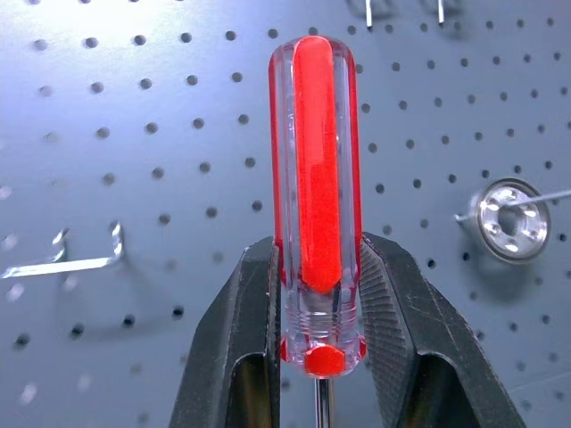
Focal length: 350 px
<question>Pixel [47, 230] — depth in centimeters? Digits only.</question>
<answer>19.5</answer>
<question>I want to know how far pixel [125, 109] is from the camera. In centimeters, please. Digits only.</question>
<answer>20.9</answer>
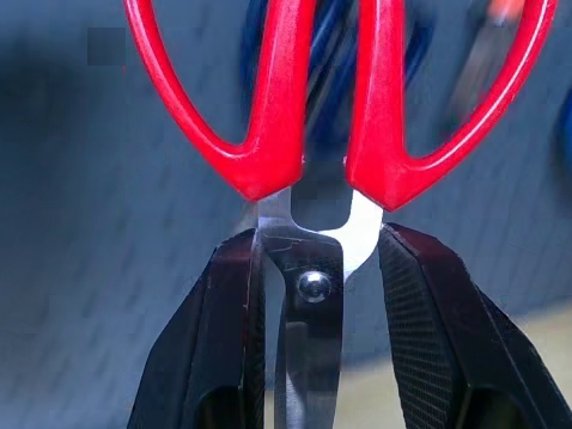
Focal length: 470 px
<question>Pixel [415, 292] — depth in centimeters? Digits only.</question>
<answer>7.7</answer>
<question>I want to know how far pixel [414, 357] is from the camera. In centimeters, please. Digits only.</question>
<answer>7.5</answer>
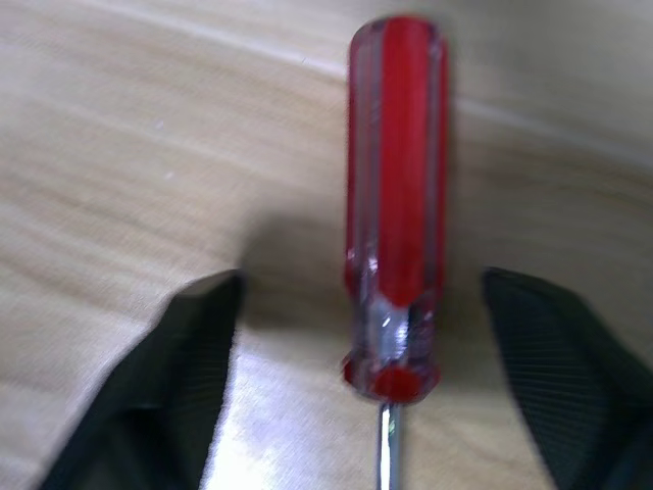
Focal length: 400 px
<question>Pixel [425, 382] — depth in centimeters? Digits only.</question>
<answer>9.2</answer>
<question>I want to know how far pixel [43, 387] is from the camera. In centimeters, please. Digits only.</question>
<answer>10.8</answer>
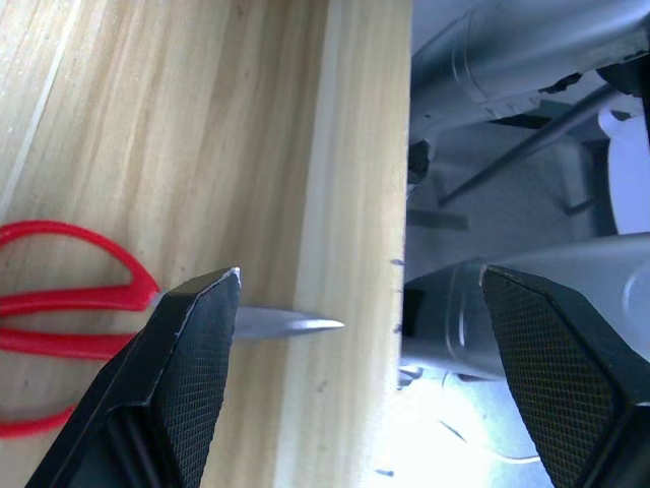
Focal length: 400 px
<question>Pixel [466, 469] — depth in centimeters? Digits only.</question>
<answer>85.6</answer>
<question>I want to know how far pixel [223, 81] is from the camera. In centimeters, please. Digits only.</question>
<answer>23.3</answer>
